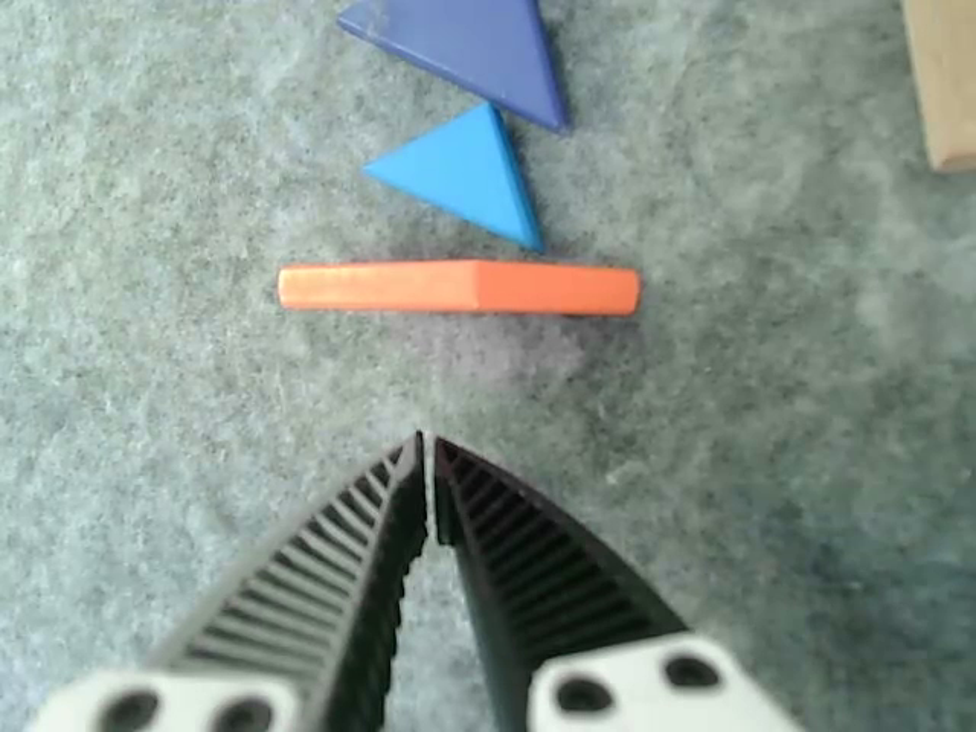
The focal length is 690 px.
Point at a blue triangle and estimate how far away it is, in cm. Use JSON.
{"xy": [459, 171], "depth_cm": 16.6}
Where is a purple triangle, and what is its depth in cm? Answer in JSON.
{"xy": [459, 38], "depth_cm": 16.7}
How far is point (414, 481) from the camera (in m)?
0.12
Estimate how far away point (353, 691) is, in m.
0.08
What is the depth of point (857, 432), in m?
0.14
